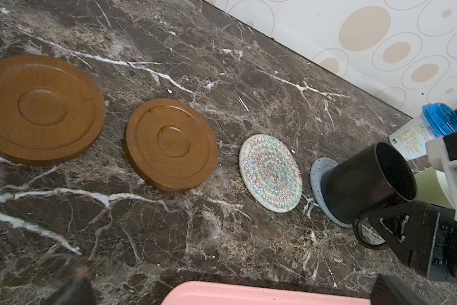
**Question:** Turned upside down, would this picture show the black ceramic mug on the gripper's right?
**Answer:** No.

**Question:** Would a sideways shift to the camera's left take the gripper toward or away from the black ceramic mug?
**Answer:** Away from.

